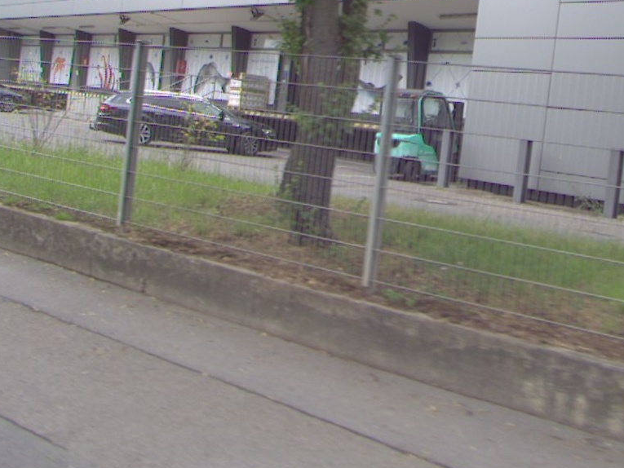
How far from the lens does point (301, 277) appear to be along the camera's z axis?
5.67 m

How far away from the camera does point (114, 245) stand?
6713mm

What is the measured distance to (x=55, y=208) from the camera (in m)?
7.78

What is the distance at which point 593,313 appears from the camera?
4.80 meters

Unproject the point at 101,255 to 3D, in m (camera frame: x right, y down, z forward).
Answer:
(-1.66, 0.15, 6.80)

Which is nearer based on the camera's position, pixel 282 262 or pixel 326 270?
pixel 326 270

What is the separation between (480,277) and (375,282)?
0.73 meters

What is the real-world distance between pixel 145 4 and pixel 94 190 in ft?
84.0

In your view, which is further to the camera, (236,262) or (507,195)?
(507,195)

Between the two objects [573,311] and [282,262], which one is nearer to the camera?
[573,311]

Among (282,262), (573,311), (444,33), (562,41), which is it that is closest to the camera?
(573,311)

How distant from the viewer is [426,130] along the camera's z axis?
1921 cm

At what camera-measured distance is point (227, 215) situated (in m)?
7.47

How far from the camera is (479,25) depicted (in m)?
18.2

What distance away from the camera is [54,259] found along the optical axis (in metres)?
7.24

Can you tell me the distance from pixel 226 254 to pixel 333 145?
1.13 m

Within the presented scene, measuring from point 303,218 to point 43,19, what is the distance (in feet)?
125

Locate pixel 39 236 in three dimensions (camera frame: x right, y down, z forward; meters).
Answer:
(-2.32, 0.01, 7.39)

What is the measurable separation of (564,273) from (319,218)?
1924mm

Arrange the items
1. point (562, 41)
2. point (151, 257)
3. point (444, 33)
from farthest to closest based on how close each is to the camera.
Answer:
point (444, 33)
point (562, 41)
point (151, 257)

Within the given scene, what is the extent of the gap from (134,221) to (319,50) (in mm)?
2265

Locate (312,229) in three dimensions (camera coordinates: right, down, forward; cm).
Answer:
(2, -3, 616)

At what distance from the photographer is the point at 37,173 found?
8949mm
